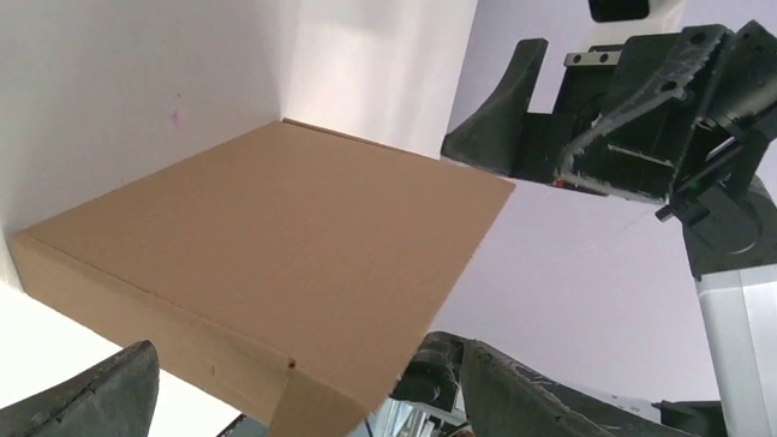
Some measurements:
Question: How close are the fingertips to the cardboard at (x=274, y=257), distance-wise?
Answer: I'd put it at 6.1 cm.

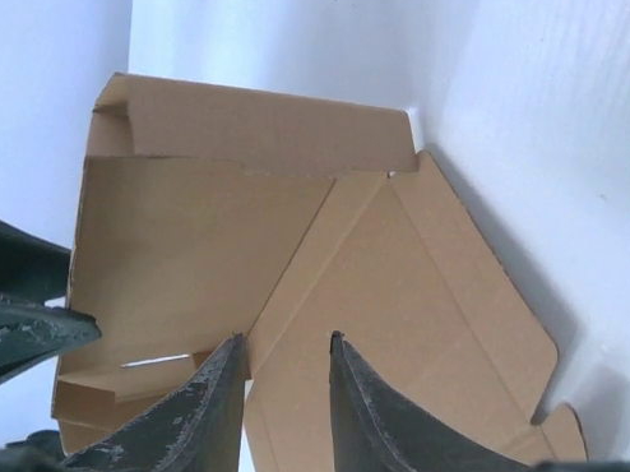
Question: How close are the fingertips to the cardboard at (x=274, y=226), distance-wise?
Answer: I'd put it at 15.2 cm.

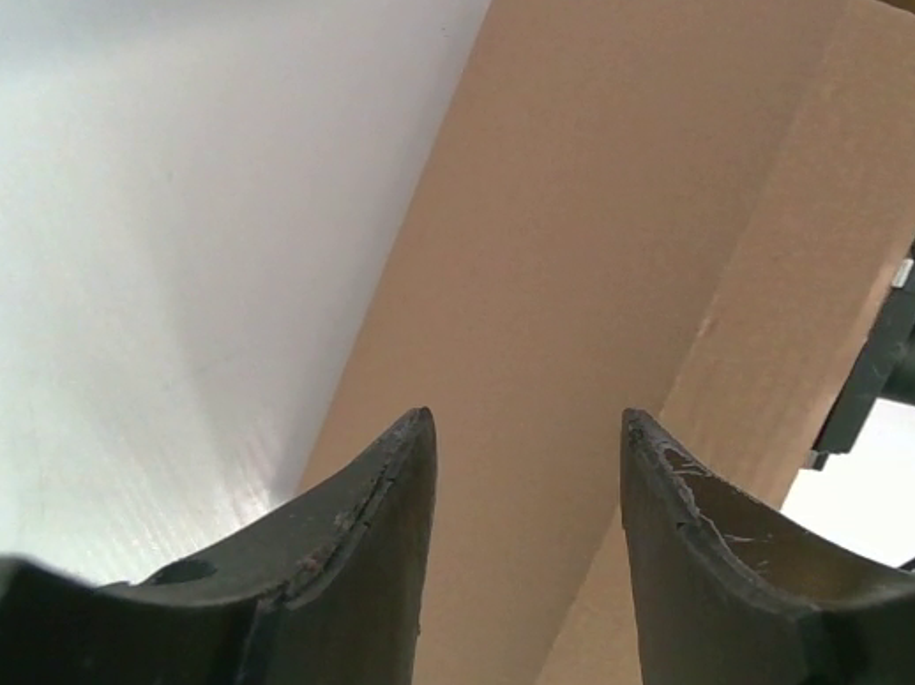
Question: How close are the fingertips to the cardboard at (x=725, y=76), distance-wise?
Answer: I'd put it at 8.6 cm.

